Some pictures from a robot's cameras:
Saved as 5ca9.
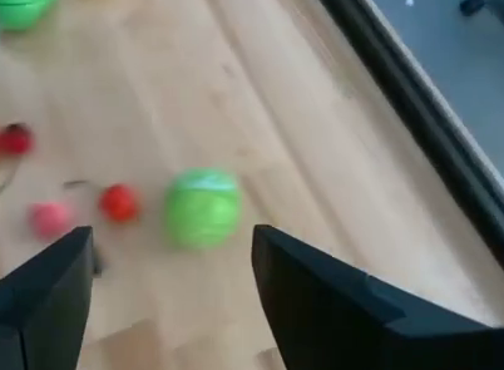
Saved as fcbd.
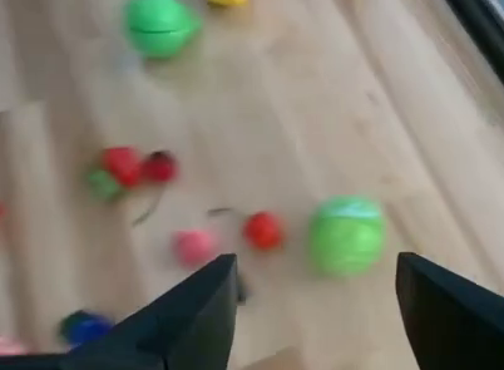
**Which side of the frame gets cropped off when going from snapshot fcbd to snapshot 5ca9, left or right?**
left

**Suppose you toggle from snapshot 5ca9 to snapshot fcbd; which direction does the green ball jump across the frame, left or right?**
right

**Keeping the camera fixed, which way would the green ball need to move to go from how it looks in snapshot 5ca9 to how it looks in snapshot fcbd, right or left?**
right

